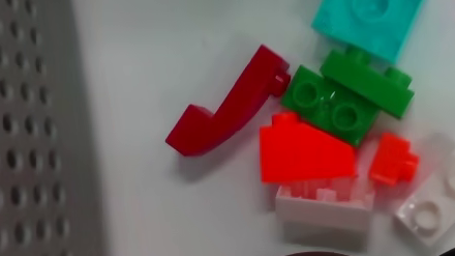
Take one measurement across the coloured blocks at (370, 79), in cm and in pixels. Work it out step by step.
True span ≈ 3.1 cm
Opposite edges: (327, 56), (410, 101)
Span in pixels = sqrt((410 - 327)^2 + (101 - 56)^2) = 94 px
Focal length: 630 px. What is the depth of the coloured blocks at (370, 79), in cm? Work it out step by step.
Depth = focal length * true span / span in pixels = 630 * 3.1 / 94 = 20.8 cm
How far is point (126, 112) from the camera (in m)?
0.237
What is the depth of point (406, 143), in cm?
20.4
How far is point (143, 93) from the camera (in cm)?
23.7
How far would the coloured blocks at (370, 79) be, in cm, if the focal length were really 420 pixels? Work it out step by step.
Depth = focal length * true span / span in pixels = 420 * 3.1 / 94 = 13.9 cm
